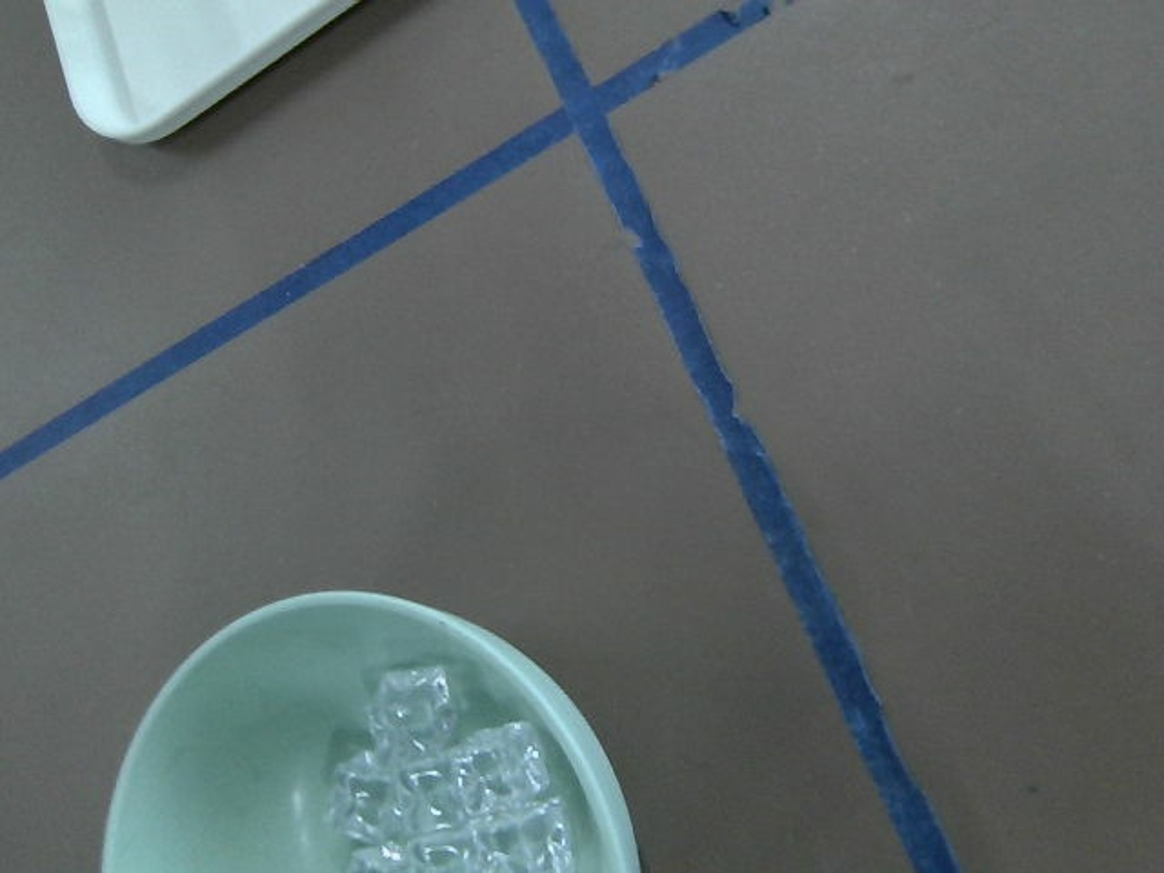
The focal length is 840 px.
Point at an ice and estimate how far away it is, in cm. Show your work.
Pixel: (410, 713)
Edges: (404, 669), (418, 755)
Span in pixels = √((418 − 404)² + (755 − 669)²) = 87 px
True span ≈ 2.4 cm
Distance = focal length × true span / span in pixels = 840 × 2.4 / 87 = 23.2 cm
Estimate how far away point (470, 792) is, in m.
0.23
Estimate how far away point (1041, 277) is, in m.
0.21
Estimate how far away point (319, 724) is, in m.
0.24
